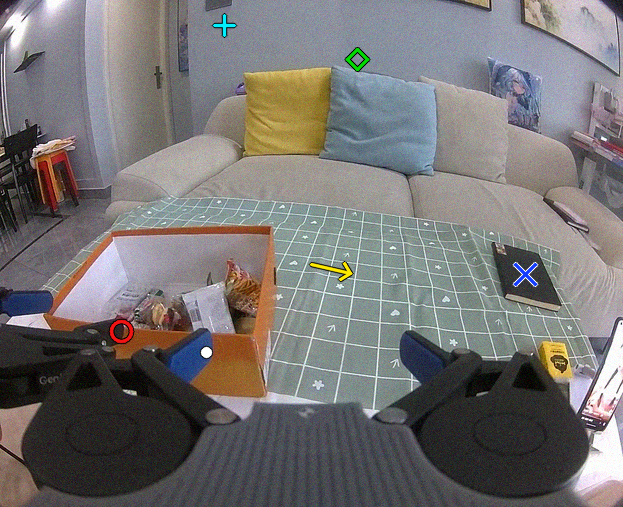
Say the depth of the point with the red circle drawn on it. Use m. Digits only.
0.169
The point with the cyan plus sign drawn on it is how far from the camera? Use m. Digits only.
1.180
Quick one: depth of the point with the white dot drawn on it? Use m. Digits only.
0.119
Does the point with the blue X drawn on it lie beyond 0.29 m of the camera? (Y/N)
Y.
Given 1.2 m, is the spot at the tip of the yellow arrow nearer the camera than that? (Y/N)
Y.
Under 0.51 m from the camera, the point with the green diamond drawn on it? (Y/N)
N.
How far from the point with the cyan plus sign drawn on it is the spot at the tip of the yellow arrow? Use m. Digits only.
1.598
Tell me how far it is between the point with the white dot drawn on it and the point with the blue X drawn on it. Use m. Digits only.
0.641
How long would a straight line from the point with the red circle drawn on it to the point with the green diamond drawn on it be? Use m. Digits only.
1.507
